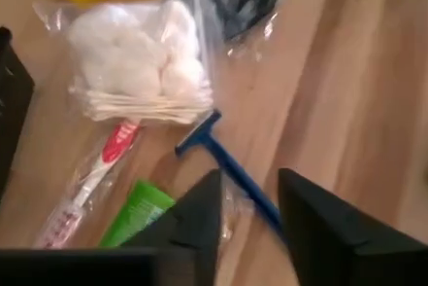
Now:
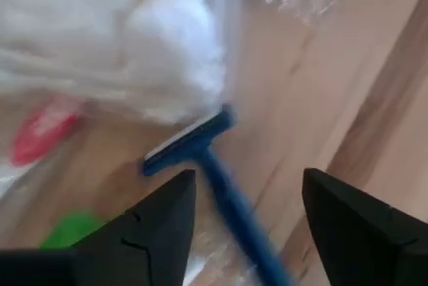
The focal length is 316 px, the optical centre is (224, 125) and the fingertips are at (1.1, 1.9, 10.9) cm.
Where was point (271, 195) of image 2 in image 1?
[251, 157]
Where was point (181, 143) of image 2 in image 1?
[194, 134]
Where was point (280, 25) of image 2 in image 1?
[238, 66]
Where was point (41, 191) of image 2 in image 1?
[121, 175]
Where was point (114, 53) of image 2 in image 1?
[159, 89]
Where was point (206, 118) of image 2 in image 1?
[206, 117]
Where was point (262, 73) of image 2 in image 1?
[233, 91]
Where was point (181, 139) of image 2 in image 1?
[195, 132]
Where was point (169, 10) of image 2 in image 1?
[181, 63]
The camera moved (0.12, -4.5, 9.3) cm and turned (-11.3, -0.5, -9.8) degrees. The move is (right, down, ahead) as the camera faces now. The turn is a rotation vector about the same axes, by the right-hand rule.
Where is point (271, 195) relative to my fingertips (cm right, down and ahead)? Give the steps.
Match in image 1: (251, 157)
Lens distortion: small
Without the rotation = (251, 157) rotated by (11.3, 0.5, 9.8) degrees = (253, 99)
Parallax in y = 99 - 195 = -96 px
Pixels from centre = 99 - 125 = -26 px
Depth = (focal length · move down - pixels from centre · move ahead) / parallax = (316 · (-4.5) - (-26) · 9.3) / (-96) = (-1422 - (-241.8)) / (-96) = -1180.2 / (-96) = 12.3 cm
Right of the camera = (x - centre x) · depth / focal length = (271 - 224) · 12.3 / 316 = 1.8 cm
Down from the camera = (y - centre y) · depth / focal length = (195 - 125) · 12.3 / 316 = 2.7 cm
Offset = (right, down, depth) - fingertips = (1.8, 2.7, 12.3) - (1.1, 1.9, 10.9) = (0.7, 0.8, 1.4) cm
Would the fingertips close on that exact spot? maybe
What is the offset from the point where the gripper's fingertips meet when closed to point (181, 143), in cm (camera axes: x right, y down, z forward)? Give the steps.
Match in image 1: (194, 134)
Lens distortion: small
Without the rotation = (194, 134) rotated by (11.3, 0.5, 9.8) degrees = (201, 66)
Parallax in y = 66 - 143 = -77 px
Pixels from centre = 66 - 125 = -59 px
Depth = (focal length · move down - pixels from centre · move ahead) / parallax = (316 · (-4.5) - (-59) · 9.3) / (-77) = (-1422 - (-548.7)) / (-77) = -873.3 / (-77) = 11.3 cm
Right of the camera = (x - centre x) · depth / focal length = (181 - 224) · 11.3 / 316 = -1.5 cm
Down from the camera = (y - centre y) · depth / focal length = (143 - 125) · 11.3 / 316 = 0.6 cm
Offset = (right, down, depth) - fingertips = (-1.5, 0.6, 11.3) - (1.1, 1.9, 10.9) = (-2.6, -1.3, 0.4) cm
Would the fingertips close on that exact spot? maybe
